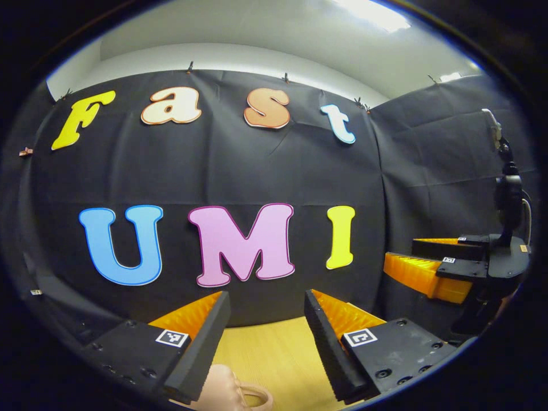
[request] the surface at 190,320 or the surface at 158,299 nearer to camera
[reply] surface at 190,320
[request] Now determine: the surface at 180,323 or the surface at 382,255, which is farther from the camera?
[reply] surface at 382,255
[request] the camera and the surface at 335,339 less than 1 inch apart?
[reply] No
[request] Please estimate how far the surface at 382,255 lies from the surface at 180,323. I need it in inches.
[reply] 39.4
